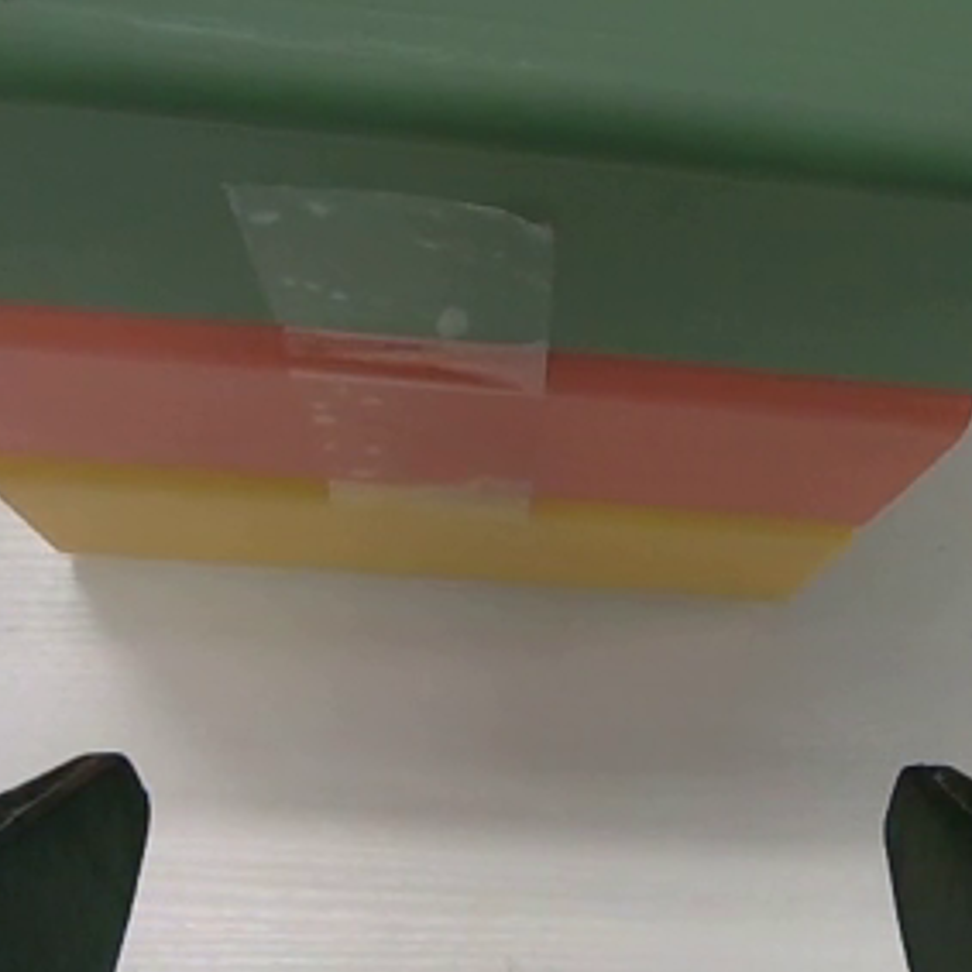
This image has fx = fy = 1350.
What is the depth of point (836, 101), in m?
0.162
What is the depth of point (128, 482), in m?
0.287
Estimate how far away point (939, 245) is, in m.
0.179
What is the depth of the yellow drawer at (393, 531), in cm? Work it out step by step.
Real span ≈ 19.1 cm
Edge pixels: (8, 503), (824, 563)
Span in the image = sqrt((824 - 8)^2 + (563 - 503)^2) = 818 px
Depth = focal length * real span / span in the image = 1350 * 19.1 / 818 = 31.5 cm
